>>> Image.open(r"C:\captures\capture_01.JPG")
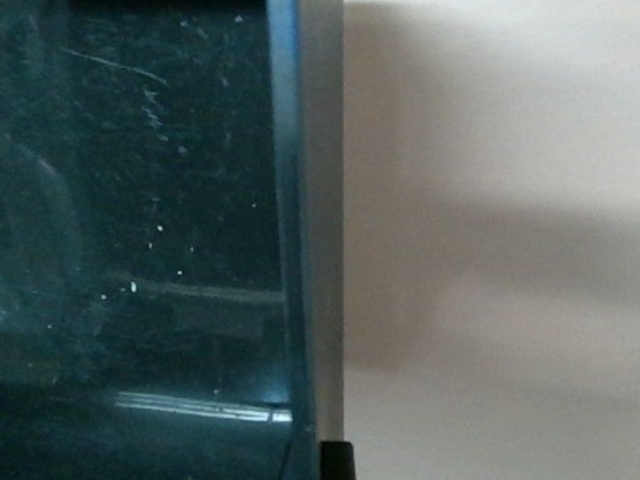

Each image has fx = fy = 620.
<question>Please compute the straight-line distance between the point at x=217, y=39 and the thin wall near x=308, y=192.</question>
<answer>Around 112 millimeters.</answer>
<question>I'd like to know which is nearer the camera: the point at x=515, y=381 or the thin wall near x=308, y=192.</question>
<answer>It looks like the thin wall near x=308, y=192 is nearer.</answer>
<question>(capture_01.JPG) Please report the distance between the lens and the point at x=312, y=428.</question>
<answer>Roughly 109 millimeters.</answer>
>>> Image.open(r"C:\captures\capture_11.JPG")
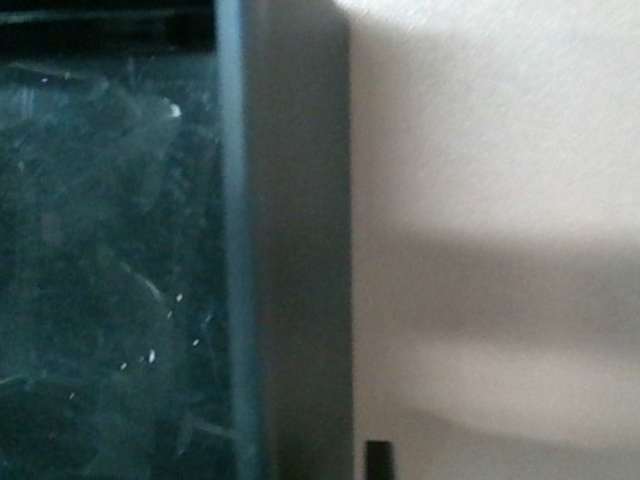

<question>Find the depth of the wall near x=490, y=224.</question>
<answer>Looks like 176 millimeters.</answer>
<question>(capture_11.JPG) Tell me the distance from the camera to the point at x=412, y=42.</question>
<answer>175 millimeters from the camera.</answer>
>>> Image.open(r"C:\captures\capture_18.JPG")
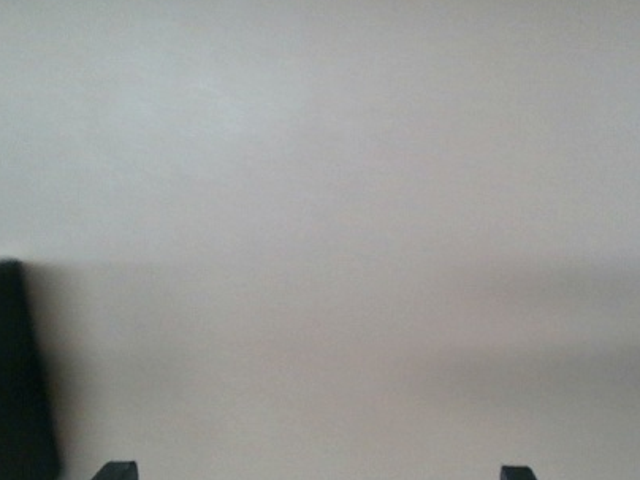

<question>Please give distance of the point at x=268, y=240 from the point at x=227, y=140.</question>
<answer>92 millimeters</answer>
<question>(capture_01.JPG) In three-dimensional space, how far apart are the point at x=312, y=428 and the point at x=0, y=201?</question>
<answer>I'd say 161 millimeters.</answer>
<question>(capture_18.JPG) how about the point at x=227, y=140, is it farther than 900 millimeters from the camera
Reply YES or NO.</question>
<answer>NO</answer>
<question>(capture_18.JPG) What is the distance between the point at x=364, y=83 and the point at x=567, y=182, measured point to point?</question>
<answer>roughly 185 millimeters</answer>
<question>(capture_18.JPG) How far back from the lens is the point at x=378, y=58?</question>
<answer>504 millimeters, roughly.</answer>
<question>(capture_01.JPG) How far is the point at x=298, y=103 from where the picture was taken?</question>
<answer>It's about 88 millimeters away.</answer>
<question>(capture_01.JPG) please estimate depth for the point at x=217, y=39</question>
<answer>Around 190 millimeters.</answer>
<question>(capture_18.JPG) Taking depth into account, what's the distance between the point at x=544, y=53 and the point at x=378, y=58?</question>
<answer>The distance is about 132 millimeters.</answer>
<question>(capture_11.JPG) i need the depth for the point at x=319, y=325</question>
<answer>It's roughly 142 millimeters from the lens.</answer>
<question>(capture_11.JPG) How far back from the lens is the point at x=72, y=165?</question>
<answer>Around 206 millimeters.</answer>
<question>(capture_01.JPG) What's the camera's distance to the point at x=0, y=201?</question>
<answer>About 219 millimeters from the camera.</answer>
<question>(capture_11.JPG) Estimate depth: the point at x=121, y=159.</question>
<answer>About 201 millimeters from the camera.</answer>
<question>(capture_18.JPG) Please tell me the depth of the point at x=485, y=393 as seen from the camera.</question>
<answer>Around 518 millimeters.</answer>
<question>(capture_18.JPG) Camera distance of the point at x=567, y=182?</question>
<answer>The camera is 487 millimeters from the point at x=567, y=182.</answer>
